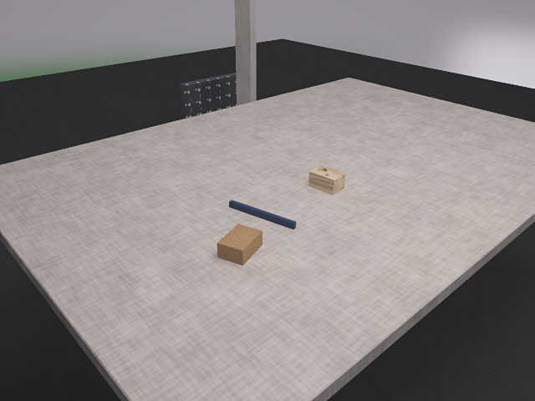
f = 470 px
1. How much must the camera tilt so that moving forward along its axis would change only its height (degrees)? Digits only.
61
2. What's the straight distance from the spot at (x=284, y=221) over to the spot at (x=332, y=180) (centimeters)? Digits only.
17.5
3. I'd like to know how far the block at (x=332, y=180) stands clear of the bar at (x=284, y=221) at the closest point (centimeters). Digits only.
16.3
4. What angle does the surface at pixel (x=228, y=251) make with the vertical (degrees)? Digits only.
1
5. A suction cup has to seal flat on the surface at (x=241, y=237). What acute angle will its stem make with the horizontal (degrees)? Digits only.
90
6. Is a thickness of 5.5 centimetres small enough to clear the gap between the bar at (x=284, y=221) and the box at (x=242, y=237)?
Yes
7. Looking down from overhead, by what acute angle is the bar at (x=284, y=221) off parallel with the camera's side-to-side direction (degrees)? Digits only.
33
